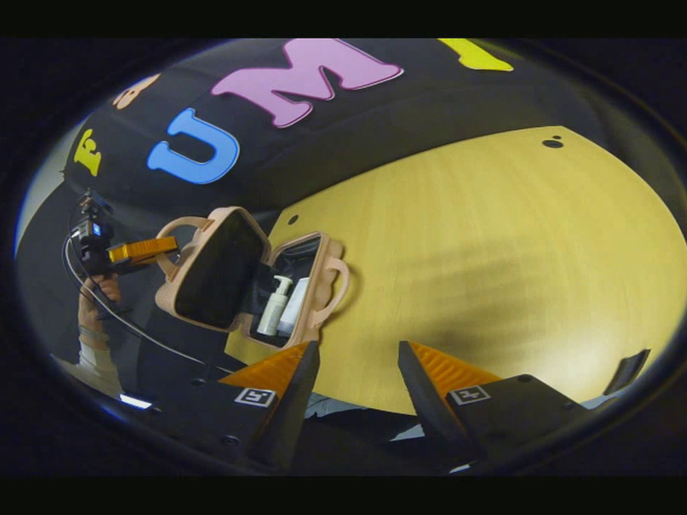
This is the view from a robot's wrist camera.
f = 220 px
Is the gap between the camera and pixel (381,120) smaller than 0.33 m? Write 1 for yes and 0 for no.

0

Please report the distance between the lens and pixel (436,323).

~0.288 m

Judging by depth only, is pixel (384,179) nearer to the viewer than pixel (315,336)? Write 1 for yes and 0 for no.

0

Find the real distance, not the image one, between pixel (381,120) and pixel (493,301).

~0.547 m

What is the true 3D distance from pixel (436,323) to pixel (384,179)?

~0.466 m

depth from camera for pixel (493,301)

~0.245 m

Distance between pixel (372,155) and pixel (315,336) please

~0.588 m

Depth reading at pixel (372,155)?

~0.594 m

